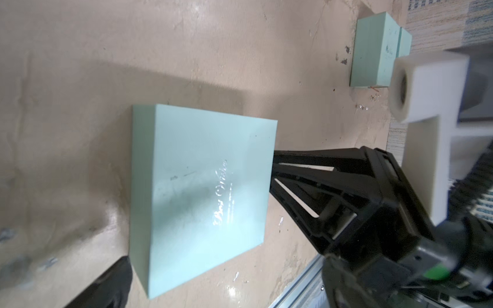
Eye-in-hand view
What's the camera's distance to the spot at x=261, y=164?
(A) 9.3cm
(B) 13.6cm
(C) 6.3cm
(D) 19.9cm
B
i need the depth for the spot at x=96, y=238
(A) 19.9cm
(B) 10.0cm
B
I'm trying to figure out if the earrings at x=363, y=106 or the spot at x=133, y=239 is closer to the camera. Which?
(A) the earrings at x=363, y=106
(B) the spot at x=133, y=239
B
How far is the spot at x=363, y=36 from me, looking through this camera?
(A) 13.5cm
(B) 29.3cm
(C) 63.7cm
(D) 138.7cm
B
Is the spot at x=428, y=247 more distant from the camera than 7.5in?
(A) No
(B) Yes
A
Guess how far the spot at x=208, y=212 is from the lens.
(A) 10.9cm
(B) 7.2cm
A
